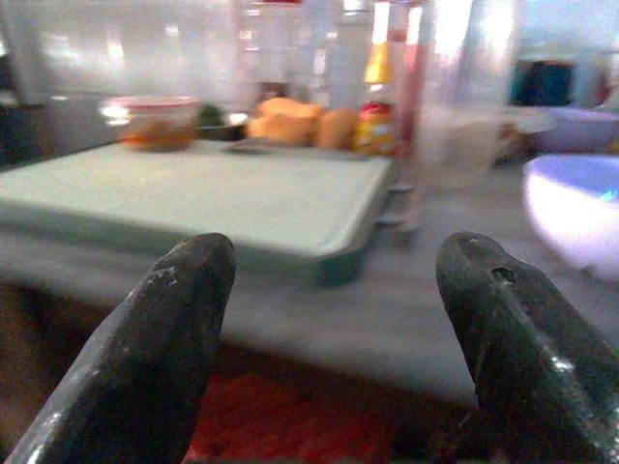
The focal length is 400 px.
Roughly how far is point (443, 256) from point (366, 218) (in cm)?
21.3

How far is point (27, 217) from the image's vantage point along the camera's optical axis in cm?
31.9

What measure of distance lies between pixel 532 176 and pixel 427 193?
14.5cm

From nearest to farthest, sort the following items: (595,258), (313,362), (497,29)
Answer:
1. (313,362)
2. (595,258)
3. (497,29)

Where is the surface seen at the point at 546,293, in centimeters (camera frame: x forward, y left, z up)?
(6.8, -4.1, -1.1)

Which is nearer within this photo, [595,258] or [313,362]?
[313,362]

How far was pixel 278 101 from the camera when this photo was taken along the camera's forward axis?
2.119 ft

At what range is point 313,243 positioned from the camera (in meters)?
0.256

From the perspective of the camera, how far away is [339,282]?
0.810 feet

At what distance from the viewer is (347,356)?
8.05 inches

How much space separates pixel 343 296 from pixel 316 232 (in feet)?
0.186

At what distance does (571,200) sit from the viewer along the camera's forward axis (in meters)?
0.245

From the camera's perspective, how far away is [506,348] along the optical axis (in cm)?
6.7

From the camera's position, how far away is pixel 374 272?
259 millimetres

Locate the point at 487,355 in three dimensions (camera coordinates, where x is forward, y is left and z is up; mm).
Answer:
(73, -33, -23)

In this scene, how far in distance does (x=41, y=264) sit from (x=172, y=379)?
0.281 meters

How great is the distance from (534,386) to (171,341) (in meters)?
0.057

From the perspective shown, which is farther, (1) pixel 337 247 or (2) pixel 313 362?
(1) pixel 337 247

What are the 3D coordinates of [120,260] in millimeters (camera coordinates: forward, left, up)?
(282, 140, -20)

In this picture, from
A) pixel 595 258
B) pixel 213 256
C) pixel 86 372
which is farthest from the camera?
pixel 595 258

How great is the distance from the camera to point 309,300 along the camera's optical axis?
9.08 inches

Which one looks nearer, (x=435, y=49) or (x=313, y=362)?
(x=313, y=362)
